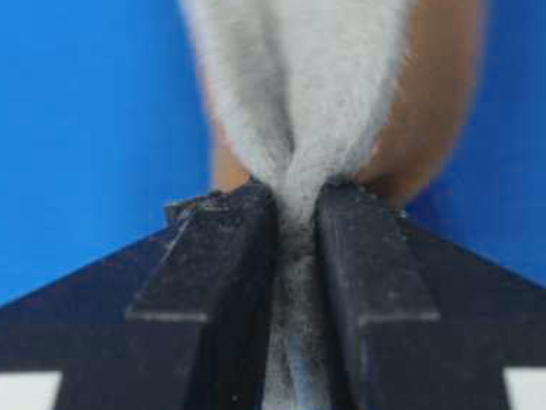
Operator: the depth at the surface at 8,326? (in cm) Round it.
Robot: 8 cm.
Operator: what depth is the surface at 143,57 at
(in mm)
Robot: 182 mm.
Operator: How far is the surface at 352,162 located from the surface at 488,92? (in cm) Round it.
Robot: 5 cm.
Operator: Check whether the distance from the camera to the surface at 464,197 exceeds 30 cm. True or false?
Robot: False.
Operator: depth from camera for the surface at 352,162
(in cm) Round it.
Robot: 15 cm.
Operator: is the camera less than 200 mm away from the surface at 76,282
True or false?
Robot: True.
